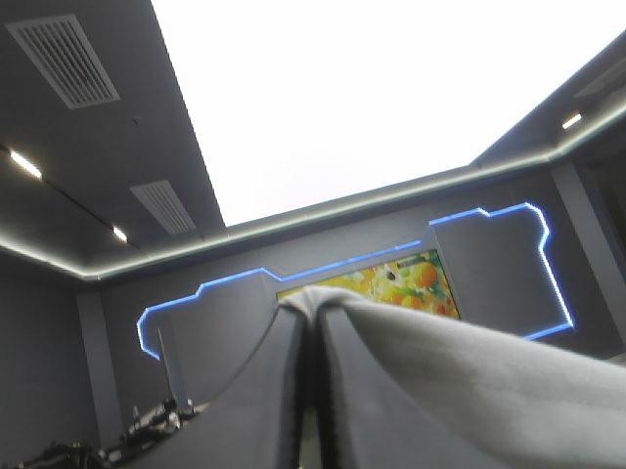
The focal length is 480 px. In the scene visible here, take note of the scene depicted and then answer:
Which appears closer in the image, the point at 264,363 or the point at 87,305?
the point at 264,363

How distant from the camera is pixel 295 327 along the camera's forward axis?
0.332 feet

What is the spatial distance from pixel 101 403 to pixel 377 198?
1.716 metres

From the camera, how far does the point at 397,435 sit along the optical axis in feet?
0.215

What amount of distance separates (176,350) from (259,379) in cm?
258.8

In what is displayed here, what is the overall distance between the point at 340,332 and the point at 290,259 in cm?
259.7

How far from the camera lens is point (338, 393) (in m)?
0.078

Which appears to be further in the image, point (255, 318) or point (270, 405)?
point (255, 318)

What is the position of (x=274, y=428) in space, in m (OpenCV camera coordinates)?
(-0.005, 0.031, 0.068)

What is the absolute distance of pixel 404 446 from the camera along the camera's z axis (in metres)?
0.063

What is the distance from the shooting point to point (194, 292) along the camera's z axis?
2.601 meters

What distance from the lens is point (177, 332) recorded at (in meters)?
2.513

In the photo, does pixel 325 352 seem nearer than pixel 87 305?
Yes

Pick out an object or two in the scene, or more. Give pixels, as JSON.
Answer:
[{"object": "T-shirt", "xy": [469, 382]}]

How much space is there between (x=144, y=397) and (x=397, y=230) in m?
1.599

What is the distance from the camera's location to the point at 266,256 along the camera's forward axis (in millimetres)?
2678

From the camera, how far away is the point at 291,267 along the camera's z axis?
2.665m

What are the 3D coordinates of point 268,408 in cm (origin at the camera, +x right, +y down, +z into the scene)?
(-0.6, 3.0, 7.3)
